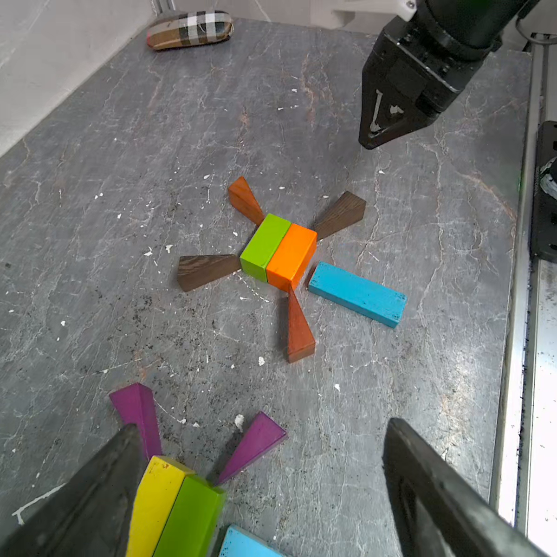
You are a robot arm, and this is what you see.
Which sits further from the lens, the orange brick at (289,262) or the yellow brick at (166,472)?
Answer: orange brick
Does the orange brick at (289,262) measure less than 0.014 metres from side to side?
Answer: No.
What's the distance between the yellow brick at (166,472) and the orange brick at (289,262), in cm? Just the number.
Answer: 19.4
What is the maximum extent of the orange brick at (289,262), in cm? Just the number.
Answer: 6.5
